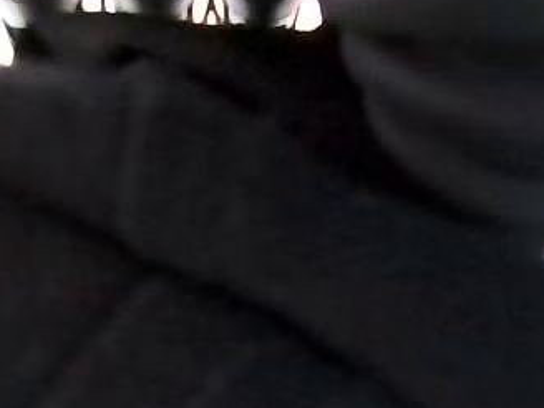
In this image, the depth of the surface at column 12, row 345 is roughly 0.06 m.
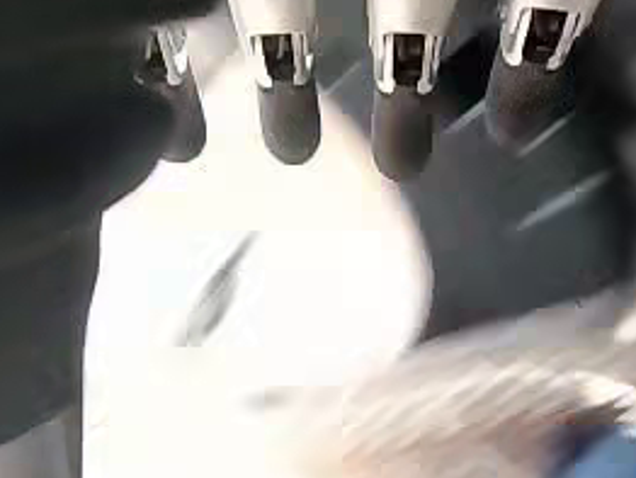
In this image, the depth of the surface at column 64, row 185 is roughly 0.06 m.
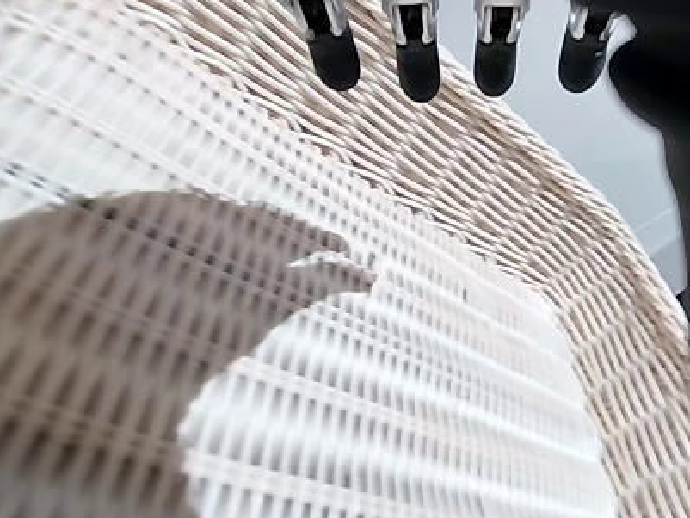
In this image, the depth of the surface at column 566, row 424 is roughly 0.24 m.
